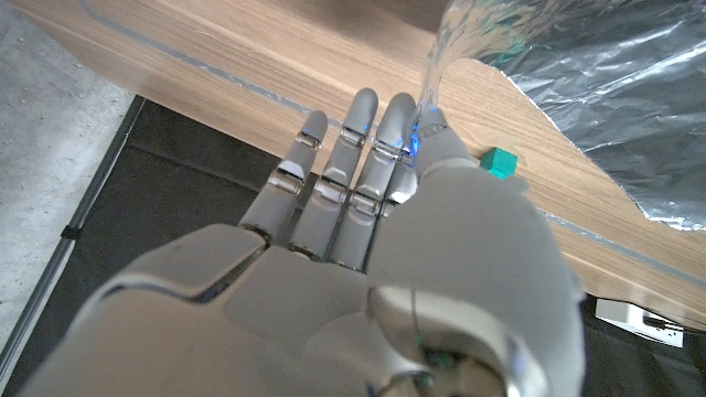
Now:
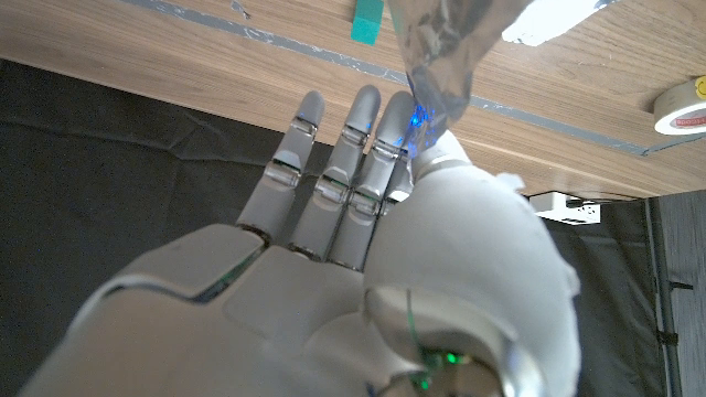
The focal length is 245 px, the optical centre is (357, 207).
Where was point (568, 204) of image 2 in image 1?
[646, 321]
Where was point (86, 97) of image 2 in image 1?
[202, 136]
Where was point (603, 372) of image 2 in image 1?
out of view
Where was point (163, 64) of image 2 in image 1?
[281, 133]
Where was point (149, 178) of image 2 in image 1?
[239, 214]
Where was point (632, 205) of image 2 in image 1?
out of view
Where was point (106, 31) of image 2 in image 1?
[247, 107]
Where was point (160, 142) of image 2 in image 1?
[253, 184]
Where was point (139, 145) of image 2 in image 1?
[236, 183]
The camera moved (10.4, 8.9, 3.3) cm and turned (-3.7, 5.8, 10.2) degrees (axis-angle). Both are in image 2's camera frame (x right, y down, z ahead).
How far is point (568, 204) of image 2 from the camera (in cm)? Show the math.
Same point in image 1: (646, 321)
Lens distortion: small, but non-square pixels can throw off triangulation
Depth by eye ≈ 57.7 cm
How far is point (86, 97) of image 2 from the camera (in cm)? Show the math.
Same point in image 1: (202, 136)
Lens distortion: small, but non-square pixels can throw off triangulation
Depth by eye ≈ 50.8 cm
